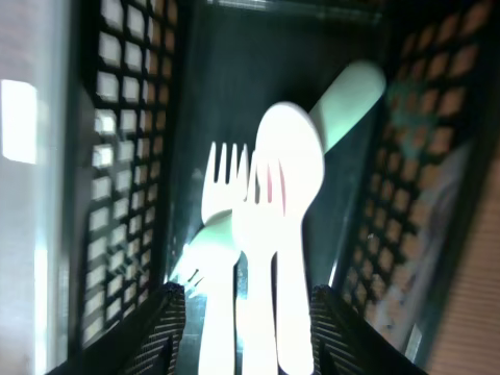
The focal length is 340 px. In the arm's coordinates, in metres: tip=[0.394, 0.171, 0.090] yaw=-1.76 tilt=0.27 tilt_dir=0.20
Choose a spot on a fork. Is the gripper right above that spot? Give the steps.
Fork: pixel (254, 246)
Going straight down, the gripper lands at: (261, 232)
Error right in the image ≈ -0.004 m
Error up in the image ≈ -0.007 m
Image right, in the arm's axes = (cos(yaw), sin(yaw)) = (cos(-1.76), sin(-1.76)) = (-0.188, -0.982)
Image up, in the arm's axes = (-sin(yaw), cos(yaw)) = (0.982, -0.188)
Move = error right × image right + error up × image up = -0.004 × (-0.188, -0.982) + (-0.007) × (0.982, -0.188) = (-0.006, 0.005) m
Target = tip + move = (0.394, 0.171) + (-0.006, 0.005) = (0.388, 0.176) m
Distance to move = √((-0.006)² + 0.005²) = 0.008 m
Lined up (within 0.02 m)? 0.008 < 0.02, so yes
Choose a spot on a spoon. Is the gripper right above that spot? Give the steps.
Spoon: pixel (286, 139)
Going straight down, the gripper lands at: (261, 232)
Error right in the image ≈ 0.011 m
Error up in the image ≈ 0.045 m
Image right, in the arm's axes = (cos(yaw), sin(yaw)) = (cos(-1.76), sin(-1.76)) = (-0.188, -0.982)
Image up, in the arm's axes = (-sin(yaw), cos(yaw)) = (0.982, -0.188)
Move = error right × image right + error up × image up = 0.011 × (-0.188, -0.982) + 0.045 × (0.982, -0.188) = (0.042, -0.019) m
Target = tip + move = (0.394, 0.171) + (0.042, -0.019) = (0.436, 0.152) m
Distance to move = √(0.042² + (-0.019)²) = 0.046 m
Lined up (within 0.02 m)? 0.046 ≥ 0.02, so no
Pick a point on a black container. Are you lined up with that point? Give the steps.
Black container: pixel (203, 60)
Going straight down, the gripper lands at: (261, 232)
Error right in the image ≈ -0.032 m
Error up in the image ≈ 0.082 m
Image right, in the arm's axes = (cos(yaw), sin(yaw)) = (cos(-1.76), sin(-1.76)) = (-0.188, -0.982)
Image up, in the arm's axes = (-sin(yaw), cos(yaw)) = (0.982, -0.188)
Move = error right × image right + error up × image up = -0.032 × (-0.188, -0.982) + 0.082 × (0.982, -0.188) = (0.087, 0.016) m
Target = tip + move = (0.394, 0.171) + (0.087, 0.016) = (0.481, 0.187) m
Distance to move = √(0.087² + 0.016²) = 0.088 m
Lined up (within 0.02 m)? 0.088 ≥ 0.02, so no
